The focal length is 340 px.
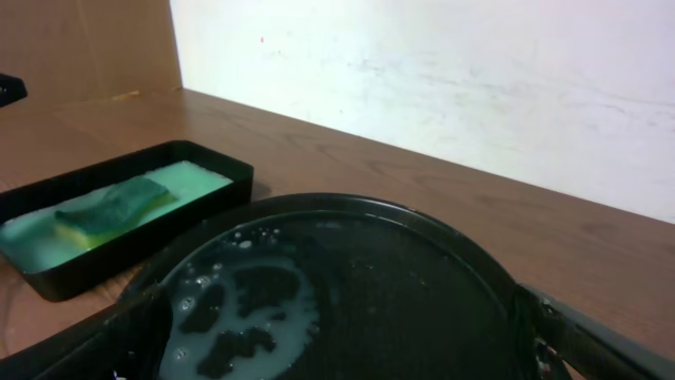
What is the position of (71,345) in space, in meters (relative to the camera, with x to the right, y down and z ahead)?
(-0.048, 0.029, 0.062)

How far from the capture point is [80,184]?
1.467 feet

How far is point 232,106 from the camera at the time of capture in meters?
0.873

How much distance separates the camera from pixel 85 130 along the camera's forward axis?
2.247 ft

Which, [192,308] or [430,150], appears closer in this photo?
[192,308]

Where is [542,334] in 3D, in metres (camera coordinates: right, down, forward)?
(0.049, 0.034, 0.080)

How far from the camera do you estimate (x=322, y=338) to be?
28.3 cm

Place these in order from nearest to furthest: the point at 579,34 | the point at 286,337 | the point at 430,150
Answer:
1. the point at 286,337
2. the point at 579,34
3. the point at 430,150

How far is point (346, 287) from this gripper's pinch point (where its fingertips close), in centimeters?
24.7

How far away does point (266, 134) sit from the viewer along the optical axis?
2.321 ft

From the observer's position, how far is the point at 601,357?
6.3 centimetres

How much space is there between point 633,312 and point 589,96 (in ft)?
0.960

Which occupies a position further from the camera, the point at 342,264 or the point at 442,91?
the point at 442,91

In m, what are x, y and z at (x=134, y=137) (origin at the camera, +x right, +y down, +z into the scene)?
(-0.389, -0.099, 0.661)

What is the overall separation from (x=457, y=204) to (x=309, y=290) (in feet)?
0.884

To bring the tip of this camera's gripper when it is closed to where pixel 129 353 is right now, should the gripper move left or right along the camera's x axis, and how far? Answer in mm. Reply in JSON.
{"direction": "left", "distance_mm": 49}

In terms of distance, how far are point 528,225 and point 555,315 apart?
1.401 feet

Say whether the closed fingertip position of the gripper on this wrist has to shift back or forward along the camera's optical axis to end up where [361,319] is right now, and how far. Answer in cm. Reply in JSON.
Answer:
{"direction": "forward", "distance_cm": 20.6}

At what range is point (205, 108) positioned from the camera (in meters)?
0.847

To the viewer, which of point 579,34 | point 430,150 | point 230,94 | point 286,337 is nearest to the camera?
point 286,337

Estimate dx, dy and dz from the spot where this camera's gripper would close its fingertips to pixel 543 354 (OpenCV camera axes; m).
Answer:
(0.051, 0.005, -0.013)

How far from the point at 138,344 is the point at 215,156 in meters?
0.461

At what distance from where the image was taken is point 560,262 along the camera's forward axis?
0.386m

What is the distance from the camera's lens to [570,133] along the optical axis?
1.628 ft

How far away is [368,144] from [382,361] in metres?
0.471

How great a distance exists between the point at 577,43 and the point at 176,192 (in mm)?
583

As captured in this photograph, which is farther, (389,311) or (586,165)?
(586,165)
